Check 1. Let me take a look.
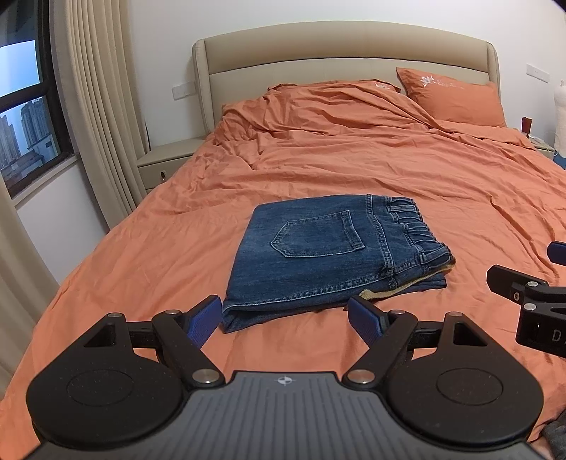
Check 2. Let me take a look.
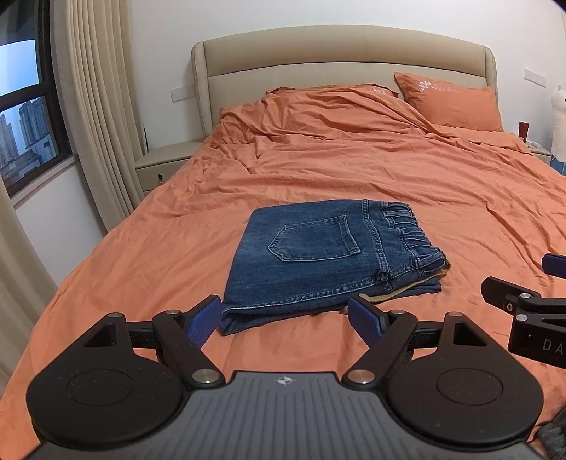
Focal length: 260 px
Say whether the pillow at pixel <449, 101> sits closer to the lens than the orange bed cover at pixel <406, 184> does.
no

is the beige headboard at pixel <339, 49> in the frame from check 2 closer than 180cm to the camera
yes

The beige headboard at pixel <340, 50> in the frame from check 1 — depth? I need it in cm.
Close to 118.2cm.

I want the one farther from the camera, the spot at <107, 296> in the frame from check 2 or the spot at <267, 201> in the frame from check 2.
The spot at <267, 201> in the frame from check 2, by depth.

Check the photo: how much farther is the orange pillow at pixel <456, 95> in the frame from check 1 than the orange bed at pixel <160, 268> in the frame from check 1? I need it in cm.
Something like 62.0cm.

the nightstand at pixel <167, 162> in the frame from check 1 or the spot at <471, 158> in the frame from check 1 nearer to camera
The spot at <471, 158> in the frame from check 1.

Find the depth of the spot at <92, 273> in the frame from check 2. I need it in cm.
It's 42.6cm away.

